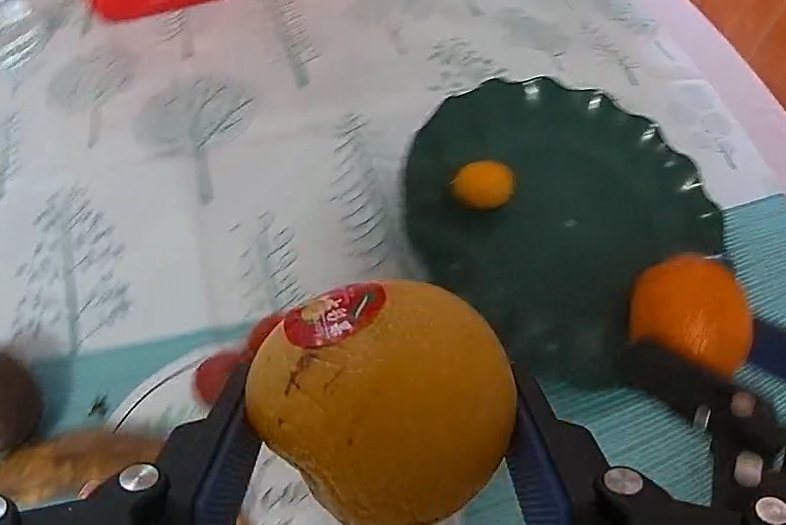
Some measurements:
For the large yellow-orange fruit at pixel (383,388), the width is 45 millimeters.
From the viewpoint of this photo, the dark green scalloped plate is 353 millimeters away.
In this image, the depth of the large yellow-orange fruit at pixel (383,388) is roughly 86 millimeters.
